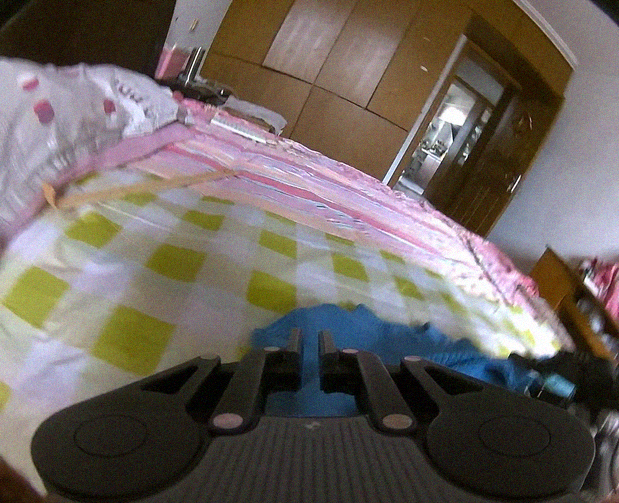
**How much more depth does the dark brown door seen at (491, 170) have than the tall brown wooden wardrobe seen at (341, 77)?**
The difference in camera distance, the dark brown door seen at (491, 170) minus the tall brown wooden wardrobe seen at (341, 77), is 0.64 meters.

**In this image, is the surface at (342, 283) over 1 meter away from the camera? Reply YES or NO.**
NO.

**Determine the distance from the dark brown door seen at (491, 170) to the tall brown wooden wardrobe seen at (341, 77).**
The dark brown door seen at (491, 170) and the tall brown wooden wardrobe seen at (341, 77) are 1.81 meters apart.

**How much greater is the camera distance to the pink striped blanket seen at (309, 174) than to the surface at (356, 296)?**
Relative to the camera, the pink striped blanket seen at (309, 174) is deeper than the surface at (356, 296) by 0.41 meters.

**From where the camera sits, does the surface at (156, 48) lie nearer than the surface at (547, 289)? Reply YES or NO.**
YES.

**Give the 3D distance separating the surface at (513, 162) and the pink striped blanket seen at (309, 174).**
The vector from the surface at (513, 162) to the pink striped blanket seen at (309, 174) has a length of 2.49 meters.

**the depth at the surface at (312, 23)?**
The distance between the lens and the surface at (312, 23) is 1.54 meters.

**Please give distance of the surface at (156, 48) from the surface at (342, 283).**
The surface at (342, 283) lies at a distance from the surface at (156, 48) of about 1.27 meters.

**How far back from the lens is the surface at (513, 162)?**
The range from the camera to the surface at (513, 162) is 2.15 meters.

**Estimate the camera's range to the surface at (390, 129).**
The range from the camera to the surface at (390, 129) is 2.04 meters.

